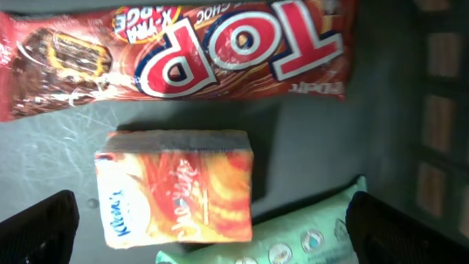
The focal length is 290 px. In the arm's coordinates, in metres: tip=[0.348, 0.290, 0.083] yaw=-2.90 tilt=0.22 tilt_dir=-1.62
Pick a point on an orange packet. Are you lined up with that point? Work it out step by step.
Orange packet: pixel (174, 173)
Where the gripper would land: (203, 163)
Gap right in the picture ≈ -0.013 m
Gap up in the picture ≈ -0.005 m
Picture right, in the arm's axes = (cos(yaw), sin(yaw)) = (cos(-2.90), sin(-2.90)) = (-0.971, -0.239)
Picture up, in the arm's axes = (-sin(yaw), cos(yaw)) = (0.239, -0.971)
Move = gap right × picture right + gap up × picture up = -0.013 × (-0.971, -0.239) + (-0.005) × (0.239, -0.971) = (0.011, 0.008) m
Goal = tip + move = (0.348, 0.290) + (0.011, 0.008) = (0.359, 0.298) m
Distance to move = √(0.011² + 0.008²) = 0.014 m
Lined up (within 0.02 m)? 0.014 < 0.02, so yes
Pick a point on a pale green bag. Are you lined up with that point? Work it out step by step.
Pale green bag: pixel (304, 237)
Where the gripper would land: (203, 163)
Gap right in the picture ≈ 0.055 m
Gap up in the picture ≈ -0.050 m
Picture right, in the arm's axes = (cos(yaw), sin(yaw)) = (cos(-2.90), sin(-2.90)) = (-0.971, -0.239)
Picture up, in the arm's axes = (-sin(yaw), cos(yaw)) = (0.239, -0.971)
Move = gap right × picture right + gap up × picture up = 0.055 × (-0.971, -0.239) + (-0.050) × (0.239, -0.971) = (-0.065, 0.035) m
Goal = tip + move = (0.348, 0.290) + (-0.065, 0.035) = (0.283, 0.325) m
Distance to move = √((-0.065)² + 0.035²) = 0.074 m
Lined up (within 0.02 m)? 0.074 ≥ 0.02, so no
